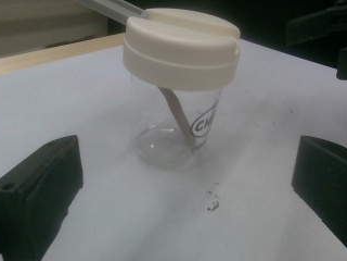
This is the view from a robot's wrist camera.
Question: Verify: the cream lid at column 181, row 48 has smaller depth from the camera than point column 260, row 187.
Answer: yes

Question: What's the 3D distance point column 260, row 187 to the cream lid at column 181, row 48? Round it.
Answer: 14 cm or so.

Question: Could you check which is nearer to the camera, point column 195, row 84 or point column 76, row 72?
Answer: Point column 195, row 84 is nearer the lens.

